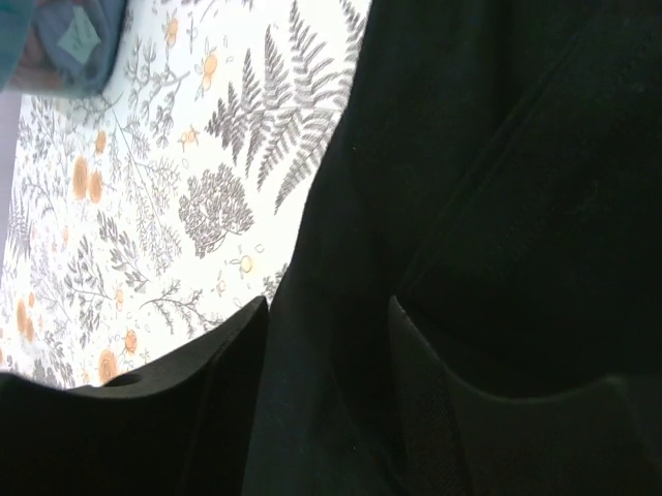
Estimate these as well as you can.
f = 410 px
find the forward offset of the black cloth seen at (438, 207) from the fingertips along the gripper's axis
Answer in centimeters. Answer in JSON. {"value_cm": 1.8}
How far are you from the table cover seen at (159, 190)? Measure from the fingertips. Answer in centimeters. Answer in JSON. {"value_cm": 18.5}
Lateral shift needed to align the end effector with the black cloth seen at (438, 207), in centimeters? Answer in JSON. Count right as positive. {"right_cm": 3.7}
